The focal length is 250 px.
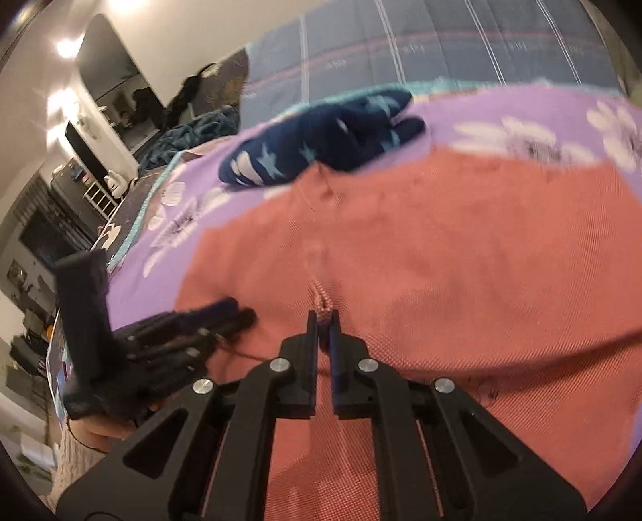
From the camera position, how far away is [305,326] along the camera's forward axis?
158mm

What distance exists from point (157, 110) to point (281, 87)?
8.149 ft

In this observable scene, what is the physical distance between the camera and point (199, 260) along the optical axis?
255 millimetres

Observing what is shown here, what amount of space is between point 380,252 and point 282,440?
0.134m

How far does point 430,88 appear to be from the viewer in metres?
0.504

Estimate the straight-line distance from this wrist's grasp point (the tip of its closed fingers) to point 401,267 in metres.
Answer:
0.057

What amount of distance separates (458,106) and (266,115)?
63.9 centimetres

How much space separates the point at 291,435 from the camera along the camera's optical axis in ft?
0.367

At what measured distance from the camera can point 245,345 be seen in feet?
0.570

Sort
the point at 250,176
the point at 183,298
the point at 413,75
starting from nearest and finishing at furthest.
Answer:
1. the point at 183,298
2. the point at 250,176
3. the point at 413,75

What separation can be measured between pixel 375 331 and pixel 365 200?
0.368 feet

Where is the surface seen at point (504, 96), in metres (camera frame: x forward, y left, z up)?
(0.277, -0.329, 0.282)

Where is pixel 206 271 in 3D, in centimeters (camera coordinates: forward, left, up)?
(24.1, 12.1, -1.9)

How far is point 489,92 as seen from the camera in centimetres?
31.2

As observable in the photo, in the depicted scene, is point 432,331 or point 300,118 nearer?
point 432,331

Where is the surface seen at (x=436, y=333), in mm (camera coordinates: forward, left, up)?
(109, -58, -40)

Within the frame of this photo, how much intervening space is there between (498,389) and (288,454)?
116 mm

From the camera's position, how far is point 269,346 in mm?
164

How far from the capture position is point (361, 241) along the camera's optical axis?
6.77 inches

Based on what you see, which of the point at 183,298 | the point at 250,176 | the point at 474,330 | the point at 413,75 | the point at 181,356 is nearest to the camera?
the point at 474,330

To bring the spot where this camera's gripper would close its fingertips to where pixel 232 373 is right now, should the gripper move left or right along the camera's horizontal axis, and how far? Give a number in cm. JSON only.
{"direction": "left", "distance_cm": 6.7}

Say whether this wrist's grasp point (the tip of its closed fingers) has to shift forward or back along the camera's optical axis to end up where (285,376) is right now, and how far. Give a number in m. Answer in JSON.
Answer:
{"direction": "back", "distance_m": 0.054}

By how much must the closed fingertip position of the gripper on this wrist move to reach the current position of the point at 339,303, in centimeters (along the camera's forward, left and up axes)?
(1.8, -1.0, 0.6)

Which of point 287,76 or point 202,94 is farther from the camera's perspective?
point 202,94

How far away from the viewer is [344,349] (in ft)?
0.308

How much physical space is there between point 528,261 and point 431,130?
0.820ft
